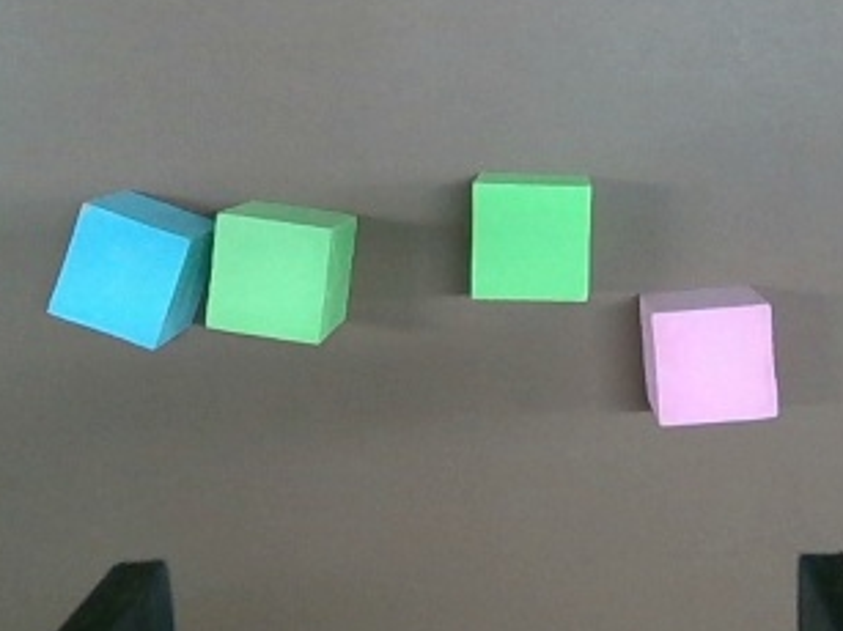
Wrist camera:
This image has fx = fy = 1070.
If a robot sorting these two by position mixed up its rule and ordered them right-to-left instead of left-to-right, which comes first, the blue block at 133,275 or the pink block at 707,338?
the pink block

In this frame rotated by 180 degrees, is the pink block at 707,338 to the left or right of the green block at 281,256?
left

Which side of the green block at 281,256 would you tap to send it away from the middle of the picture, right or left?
right

